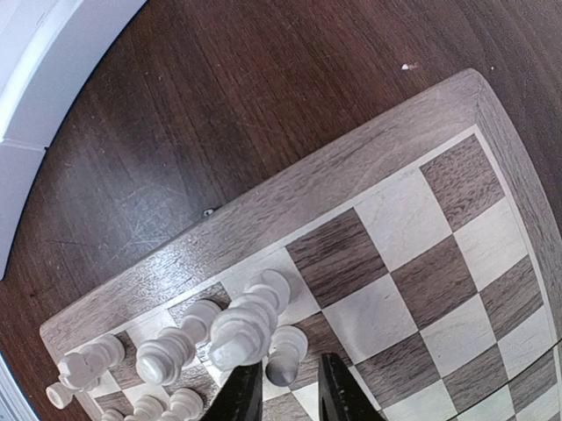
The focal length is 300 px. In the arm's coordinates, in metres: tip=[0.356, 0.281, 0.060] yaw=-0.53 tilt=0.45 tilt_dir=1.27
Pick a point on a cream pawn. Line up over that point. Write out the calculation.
Cream pawn: at (285, 346)
Going straight down, the gripper lands at: (290, 367)
Gap right in the image ≈ -0.002 m
Gap up in the image ≈ 0.005 m
Image right, in the arm's axes = (cos(yaw), sin(yaw)) = (cos(-0.53), sin(-0.53)) = (0.863, -0.506)
Image up, in the arm's axes = (-sin(yaw), cos(yaw)) = (0.506, 0.863)
Move = gap right × image right + gap up × image up = -0.002 × (0.863, -0.506) + 0.005 × (0.506, 0.863) = (0.001, 0.005) m
Target = tip + move = (0.356, 0.281) + (0.001, 0.005) = (0.357, 0.286) m
Length of the move = √(0.001² + 0.005²) = 0.005 m
Lined up to begin with (within 0.02 m)? 0.005 < 0.02, so yes
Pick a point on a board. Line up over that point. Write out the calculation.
Board: at (421, 115)
Going straight down, the gripper lands at: (290, 367)
Gap right in the image ≈ 0.053 m
Gap up in the image ≈ 0.091 m
Image right, in the arm's axes = (cos(yaw), sin(yaw)) = (cos(-0.53), sin(-0.53)) = (0.863, -0.506)
Image up, in the arm's axes = (-sin(yaw), cos(yaw)) = (0.506, 0.863)
Move = gap right × image right + gap up × image up = 0.053 × (0.863, -0.506) + 0.091 × (0.506, 0.863) = (0.092, 0.052) m
Target = tip + move = (0.356, 0.281) + (0.092, 0.052) = (0.448, 0.333) m
Length of the move = √(0.092² + 0.052²) = 0.106 m
Lined up to begin with (within 0.02 m)? 0.106 ≥ 0.02, so no
